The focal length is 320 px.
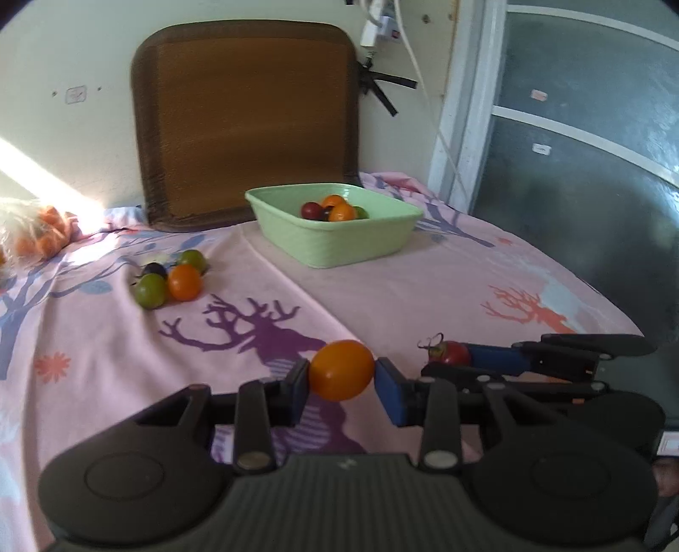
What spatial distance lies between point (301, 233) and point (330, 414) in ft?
0.57

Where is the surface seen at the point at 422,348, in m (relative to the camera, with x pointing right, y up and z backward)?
(0.057, -0.043, -0.231)

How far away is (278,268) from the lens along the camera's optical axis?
1.005 feet

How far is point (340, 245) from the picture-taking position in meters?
0.30

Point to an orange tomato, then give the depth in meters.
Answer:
[342,371], 0.135 meters

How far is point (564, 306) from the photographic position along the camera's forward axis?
1.083ft

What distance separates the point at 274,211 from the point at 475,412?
0.27m

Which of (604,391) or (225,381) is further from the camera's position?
(225,381)

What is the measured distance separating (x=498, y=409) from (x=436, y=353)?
0.11m

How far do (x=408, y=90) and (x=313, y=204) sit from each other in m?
0.40

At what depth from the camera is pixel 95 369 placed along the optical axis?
157mm

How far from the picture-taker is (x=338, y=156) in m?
0.55

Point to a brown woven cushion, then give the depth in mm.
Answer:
(246, 122), 427 mm

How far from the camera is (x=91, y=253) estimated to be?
0.969ft

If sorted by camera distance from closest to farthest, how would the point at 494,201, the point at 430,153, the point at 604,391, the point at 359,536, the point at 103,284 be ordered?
1. the point at 359,536
2. the point at 604,391
3. the point at 103,284
4. the point at 494,201
5. the point at 430,153

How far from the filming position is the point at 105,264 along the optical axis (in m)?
0.27

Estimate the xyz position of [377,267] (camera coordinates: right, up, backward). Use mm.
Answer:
(33, 27, -337)

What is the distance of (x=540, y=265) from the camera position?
0.43 metres

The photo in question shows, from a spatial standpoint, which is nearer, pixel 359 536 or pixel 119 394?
pixel 359 536

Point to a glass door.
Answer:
(585, 147)

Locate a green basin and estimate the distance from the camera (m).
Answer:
[340,241], 0.299 m
